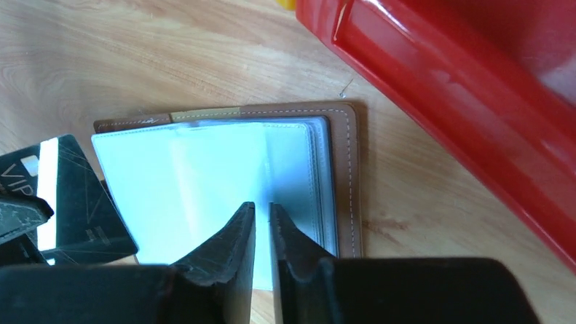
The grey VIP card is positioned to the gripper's left.
